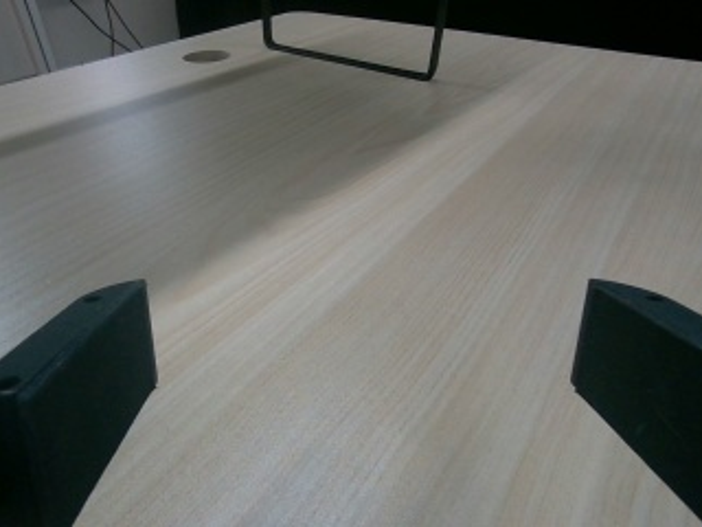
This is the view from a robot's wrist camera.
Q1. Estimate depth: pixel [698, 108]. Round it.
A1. 46 cm

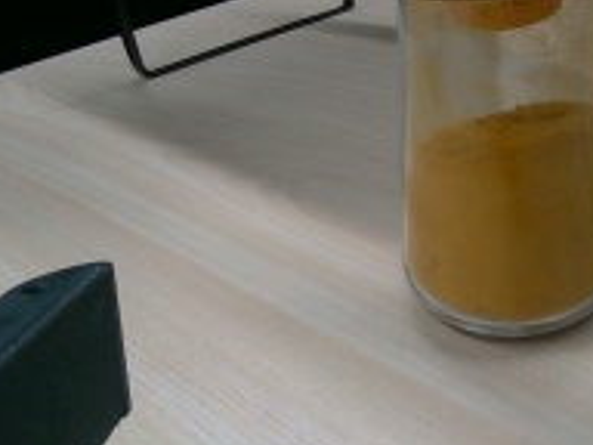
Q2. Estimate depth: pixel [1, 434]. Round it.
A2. 7 cm

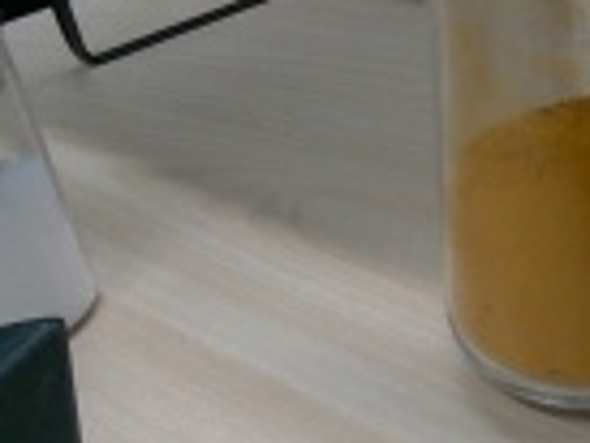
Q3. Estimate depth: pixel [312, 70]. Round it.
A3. 54 cm

